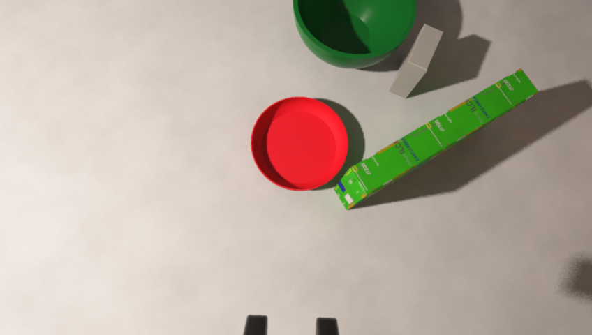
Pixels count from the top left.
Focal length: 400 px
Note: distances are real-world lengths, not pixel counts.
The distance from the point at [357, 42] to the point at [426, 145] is 6.8 inches.
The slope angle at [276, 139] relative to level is 0°.
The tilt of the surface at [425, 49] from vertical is 90°.
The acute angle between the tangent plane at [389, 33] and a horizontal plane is 58°.
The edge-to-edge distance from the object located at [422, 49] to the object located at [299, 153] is 2.6 inches.
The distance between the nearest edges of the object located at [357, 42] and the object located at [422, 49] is 0.3 inches.
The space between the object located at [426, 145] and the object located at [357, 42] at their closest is 3.1 inches.
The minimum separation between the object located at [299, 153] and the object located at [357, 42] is 1.5 inches.
